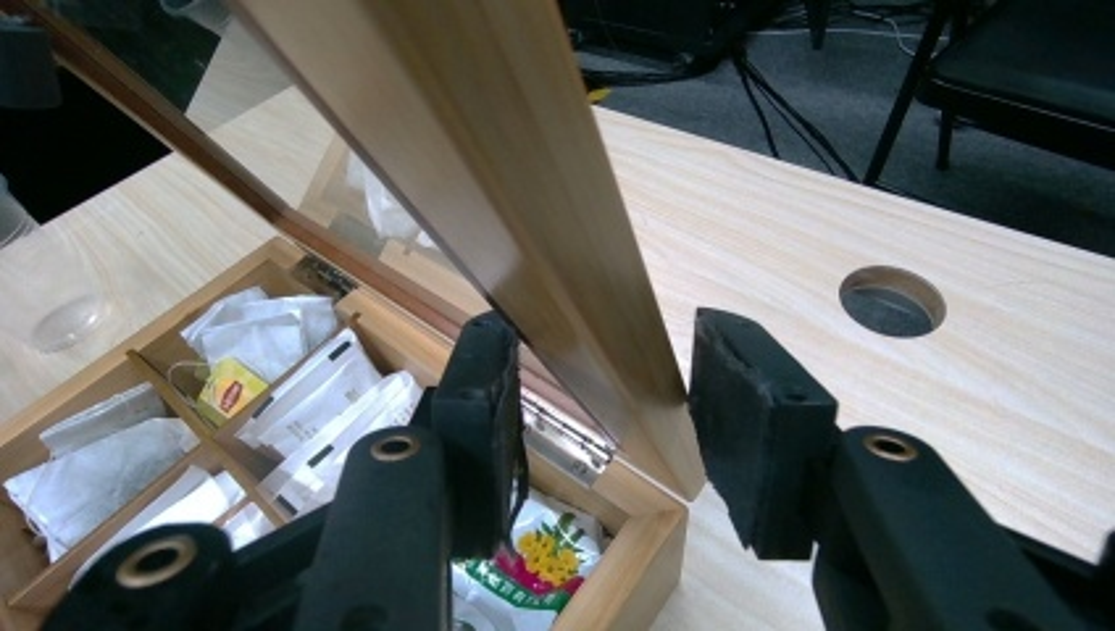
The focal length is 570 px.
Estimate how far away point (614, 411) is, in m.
0.10
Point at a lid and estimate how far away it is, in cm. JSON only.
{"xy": [453, 106], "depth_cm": 4.6}
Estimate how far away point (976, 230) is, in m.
0.32
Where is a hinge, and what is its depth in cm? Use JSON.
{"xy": [558, 440], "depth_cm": 18.9}
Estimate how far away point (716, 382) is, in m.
0.09
